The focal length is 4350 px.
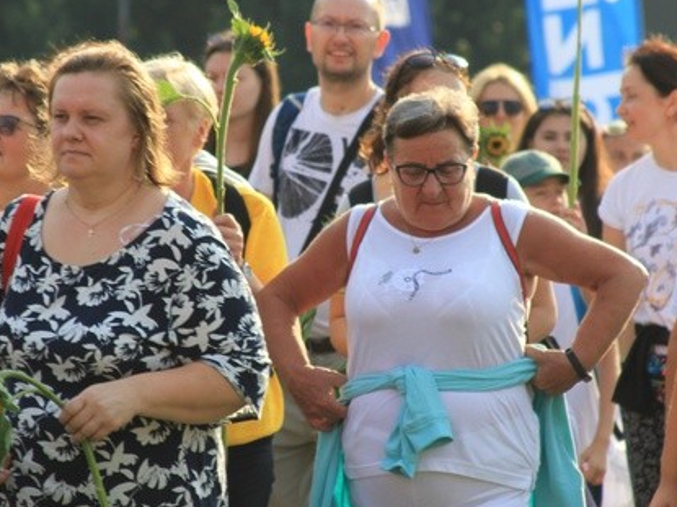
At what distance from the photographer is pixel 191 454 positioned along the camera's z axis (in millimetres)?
9773

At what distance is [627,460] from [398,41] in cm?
2102

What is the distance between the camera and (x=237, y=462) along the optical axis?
12978mm

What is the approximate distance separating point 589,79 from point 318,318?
45.7 feet

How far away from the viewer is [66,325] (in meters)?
9.48

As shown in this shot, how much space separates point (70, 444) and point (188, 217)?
2.13 feet

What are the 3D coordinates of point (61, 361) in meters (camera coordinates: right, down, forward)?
(-0.60, 0.23, 9.46)

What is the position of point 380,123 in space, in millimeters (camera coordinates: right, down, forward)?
(132, -405, 13486)

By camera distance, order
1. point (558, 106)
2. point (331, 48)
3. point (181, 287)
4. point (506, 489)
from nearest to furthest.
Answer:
point (181, 287) < point (506, 489) < point (331, 48) < point (558, 106)

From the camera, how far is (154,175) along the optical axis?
9.98m

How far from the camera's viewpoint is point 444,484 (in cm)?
1126

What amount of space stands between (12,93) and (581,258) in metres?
3.19

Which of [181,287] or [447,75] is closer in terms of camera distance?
[181,287]

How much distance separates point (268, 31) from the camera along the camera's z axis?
474 inches

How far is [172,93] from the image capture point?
11.4m

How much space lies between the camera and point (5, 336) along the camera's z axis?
9.62 metres

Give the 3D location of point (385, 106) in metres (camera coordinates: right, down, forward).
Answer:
(0.15, -0.47, 13.93)

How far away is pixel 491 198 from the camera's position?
11.9m

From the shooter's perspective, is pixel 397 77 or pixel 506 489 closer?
pixel 506 489

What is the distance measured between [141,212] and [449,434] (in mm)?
1614

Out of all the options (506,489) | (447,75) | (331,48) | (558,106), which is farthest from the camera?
(558,106)

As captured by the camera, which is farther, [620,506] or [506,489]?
[620,506]

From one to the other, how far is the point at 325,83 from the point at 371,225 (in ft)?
15.3
